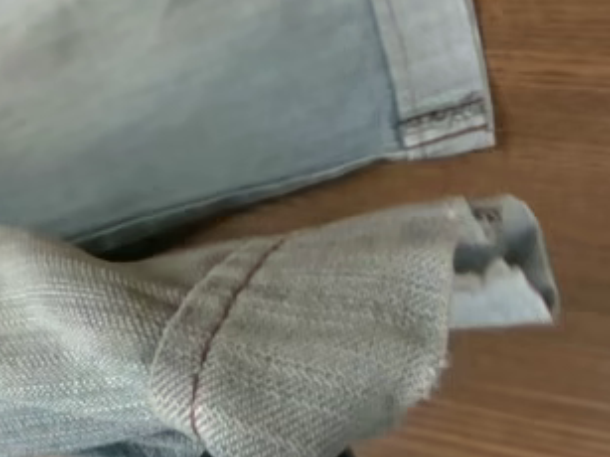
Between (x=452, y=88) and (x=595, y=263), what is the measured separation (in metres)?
0.09

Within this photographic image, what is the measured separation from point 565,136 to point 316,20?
108 mm

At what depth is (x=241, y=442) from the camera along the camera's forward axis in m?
0.07

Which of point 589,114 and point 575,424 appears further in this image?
point 575,424

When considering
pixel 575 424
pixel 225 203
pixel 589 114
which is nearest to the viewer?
pixel 589 114

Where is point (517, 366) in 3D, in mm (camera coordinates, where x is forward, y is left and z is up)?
(266, -85, -55)

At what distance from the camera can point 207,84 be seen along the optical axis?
0.28 metres

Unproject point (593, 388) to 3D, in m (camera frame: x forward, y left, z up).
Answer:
(0.258, -0.111, -0.062)

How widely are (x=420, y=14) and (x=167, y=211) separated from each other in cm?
14.2

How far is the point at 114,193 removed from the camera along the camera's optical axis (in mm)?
307

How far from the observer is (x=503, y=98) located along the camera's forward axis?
0.25m

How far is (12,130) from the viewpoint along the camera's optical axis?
319 millimetres

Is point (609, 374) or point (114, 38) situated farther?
point (114, 38)

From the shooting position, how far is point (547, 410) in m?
0.27

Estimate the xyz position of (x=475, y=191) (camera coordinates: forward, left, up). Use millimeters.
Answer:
(258, -67, 15)

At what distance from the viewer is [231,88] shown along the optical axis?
282 mm

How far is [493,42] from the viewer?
24.7 centimetres

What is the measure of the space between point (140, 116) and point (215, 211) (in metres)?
0.06

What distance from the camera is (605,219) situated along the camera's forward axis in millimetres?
246

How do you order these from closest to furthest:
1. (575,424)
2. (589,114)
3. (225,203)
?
(589,114), (575,424), (225,203)

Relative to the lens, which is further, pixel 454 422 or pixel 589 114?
pixel 454 422

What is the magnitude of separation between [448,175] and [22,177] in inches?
8.26

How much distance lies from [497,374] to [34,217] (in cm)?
23.0
